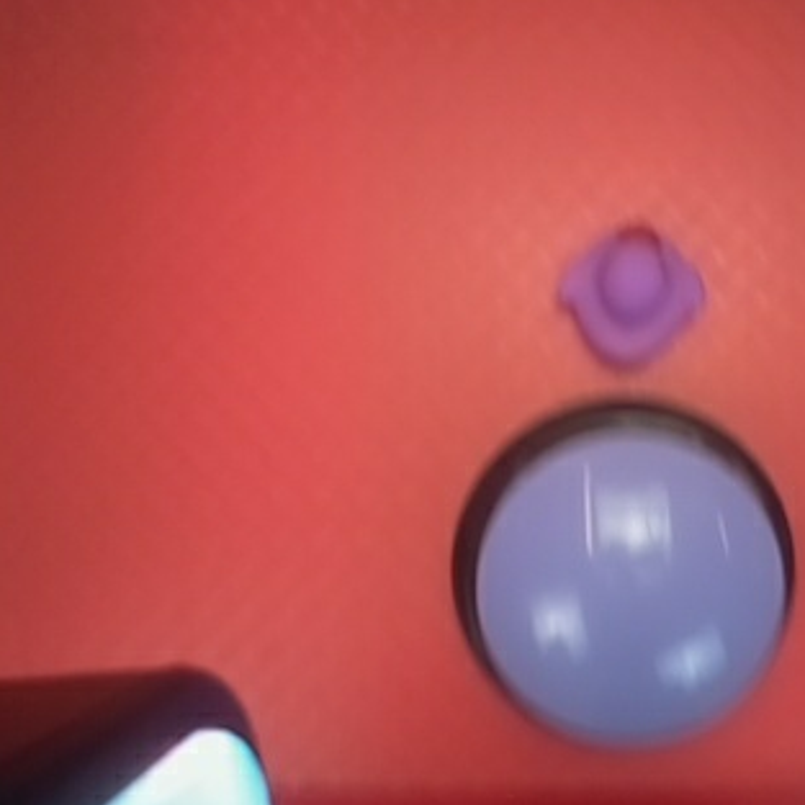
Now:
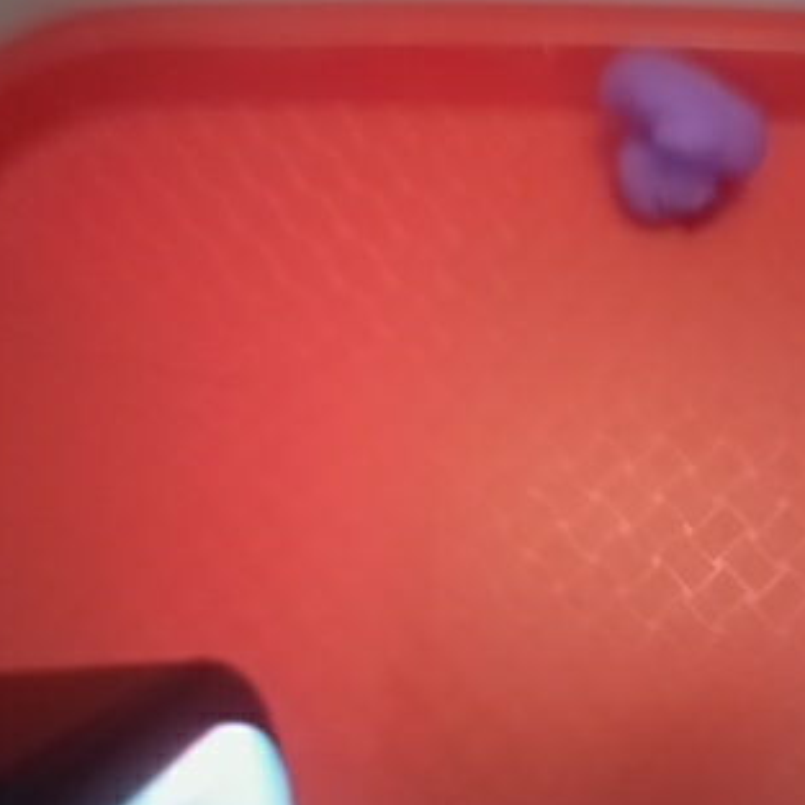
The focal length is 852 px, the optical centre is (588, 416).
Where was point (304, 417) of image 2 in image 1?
[265, 64]
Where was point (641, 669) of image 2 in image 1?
[517, 220]
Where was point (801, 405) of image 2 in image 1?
[625, 35]
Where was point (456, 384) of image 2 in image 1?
[374, 33]
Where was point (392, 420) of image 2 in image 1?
[329, 61]
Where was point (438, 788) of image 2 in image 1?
[382, 306]
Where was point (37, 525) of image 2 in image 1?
[77, 157]
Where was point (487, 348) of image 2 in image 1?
[395, 6]
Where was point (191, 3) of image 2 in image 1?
out of view
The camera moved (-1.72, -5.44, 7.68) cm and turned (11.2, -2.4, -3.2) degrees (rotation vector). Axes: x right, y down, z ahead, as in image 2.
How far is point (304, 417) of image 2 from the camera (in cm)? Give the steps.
Match in image 1: (265, 64)
Lens distortion: too large to triangulate
Depth ≈ 16.8 cm
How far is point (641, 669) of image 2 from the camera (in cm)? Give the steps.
Match in image 1: (517, 220)
Lens distortion: small
With the camera's turn undone = (517, 220) rotated by (-11.2, 2.4, 3.2) degrees = (560, 388)
Parallax in y = 388 - 669 = -281 px
Pixels from centre = 388 - 416 = -28 px
Depth = (focal length × move down - pixels from centre × move ahead) / parallax = (852 × (-5.44) - (-28) × 7.68) / (-281) = (-4634.88 - (-215.04)) / (-281) = -4419.84 / (-281) = 15.7 cm
